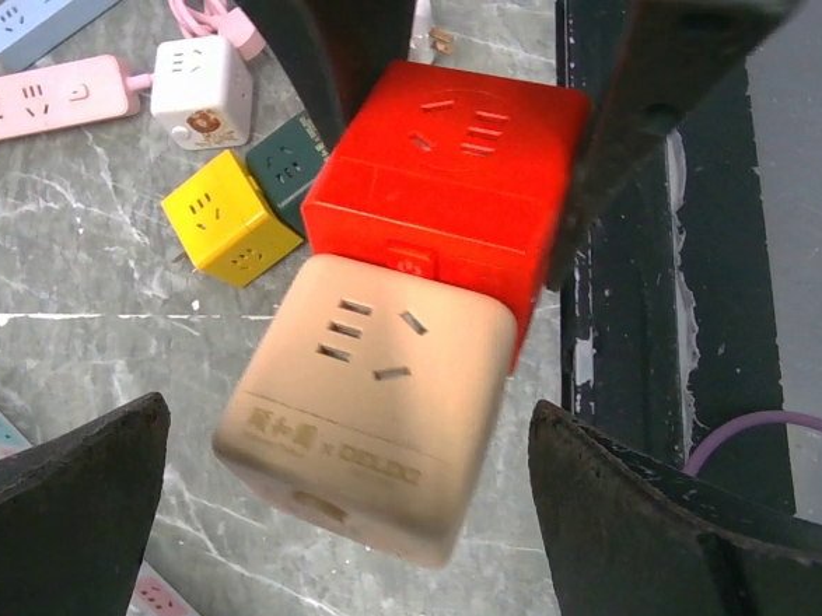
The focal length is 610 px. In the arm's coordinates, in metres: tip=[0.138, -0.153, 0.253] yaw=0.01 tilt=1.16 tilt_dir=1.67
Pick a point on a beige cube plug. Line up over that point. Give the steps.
Beige cube plug: pixel (367, 401)
Where the gripper would land: (347, 410)
Gap right in the picture: about 0.008 m
Gap up in the picture: about -0.001 m
Picture right, in the arm's axes = (cos(yaw), sin(yaw)) = (cos(0.01), sin(0.01)) = (1.000, 0.010)
Picture up, in the arm's axes = (-sin(yaw), cos(yaw)) = (-0.010, 1.000)
Move = gap right * picture right + gap up * picture up = 0.008 * (1.000, 0.010) + (-0.001) * (-0.010, 1.000) = (0.008, -0.001) m
New position = tip + move = (0.138, -0.153) + (0.008, -0.001) = (0.146, -0.154) m
Length of the move = sqrt(0.008^2 + (-0.001)^2) = 0.008 m
Lined up before moving (within 0.02 m)? 0.008 < 0.02, so yes
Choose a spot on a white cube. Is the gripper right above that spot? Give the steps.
White cube: pixel (199, 91)
Where the gripper would land: (347, 410)
Gap right in the picture: about -0.155 m
Gap up in the picture: about 0.248 m
Picture right, in the arm's axes = (cos(yaw), sin(yaw)) = (cos(0.01), sin(0.01)) = (1.000, 0.010)
Picture up, in the arm's axes = (-sin(yaw), cos(yaw)) = (-0.010, 1.000)
Move = gap right * picture right + gap up * picture up = -0.155 * (1.000, 0.010) + 0.248 * (-0.010, 1.000) = (-0.157, 0.246) m
New position = tip + move = (0.138, -0.153) + (-0.157, 0.246) = (-0.019, 0.093) m
Length of the move = sqrt((-0.157)^2 + 0.246^2) = 0.292 m
Lined up (within 0.02 m)? 0.292 >= 0.02, so no
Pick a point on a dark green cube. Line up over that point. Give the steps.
Dark green cube: pixel (287, 161)
Where the gripper would land: (347, 410)
Gap right in the picture: about -0.088 m
Gap up in the picture: about 0.187 m
Picture right, in the arm's axes = (cos(yaw), sin(yaw)) = (cos(0.01), sin(0.01)) = (1.000, 0.010)
Picture up, in the arm's axes = (-sin(yaw), cos(yaw)) = (-0.010, 1.000)
Move = gap right * picture right + gap up * picture up = -0.088 * (1.000, 0.010) + 0.187 * (-0.010, 1.000) = (-0.090, 0.186) m
New position = tip + move = (0.138, -0.153) + (-0.090, 0.186) = (0.048, 0.033) m
Length of the move = sqrt((-0.090)^2 + 0.186^2) = 0.207 m
Lined up before moving (within 0.02 m)? 0.207 >= 0.02, so no
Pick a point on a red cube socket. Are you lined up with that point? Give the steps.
Red cube socket: pixel (444, 175)
Where the gripper would land: (347, 410)
Gap right in the picture: about 0.026 m
Gap up in the picture: about 0.055 m
Picture right, in the arm's axes = (cos(yaw), sin(yaw)) = (cos(0.01), sin(0.01)) = (1.000, 0.010)
Picture up, in the arm's axes = (-sin(yaw), cos(yaw)) = (-0.010, 1.000)
Move = gap right * picture right + gap up * picture up = 0.026 * (1.000, 0.010) + 0.055 * (-0.010, 1.000) = (0.025, 0.055) m
New position = tip + move = (0.138, -0.153) + (0.025, 0.055) = (0.163, -0.098) m
Length of the move = sqrt(0.025^2 + 0.055^2) = 0.060 m
Lined up (within 0.02 m)? 0.060 >= 0.02, so no
